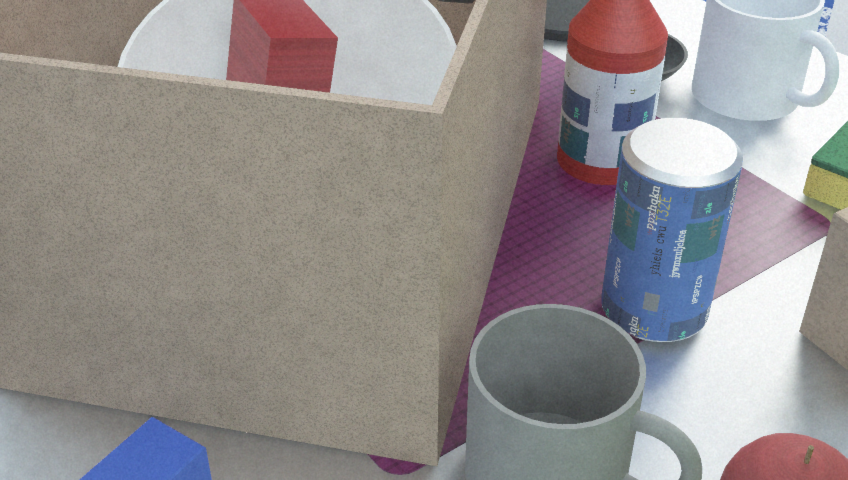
Is the mug located at column 761, row 58 in front of the can located at column 669, row 227, as seen from the camera?
[1] Yes
[2] No
Answer: [2]
Checking: how far is the mug located at column 761, row 58 from the point at column 533, row 287?
[1] 132 millimeters
[2] 581 millimeters
[3] 277 millimeters
Answer: [3]
What is the distance between the camera and the point at column 533, row 287?
[1] 699 millimeters
[2] 1042 millimeters
Answer: [1]
depth from camera for the point at column 531, row 163
[1] 808 millimeters
[2] 1496 millimeters
Answer: [1]
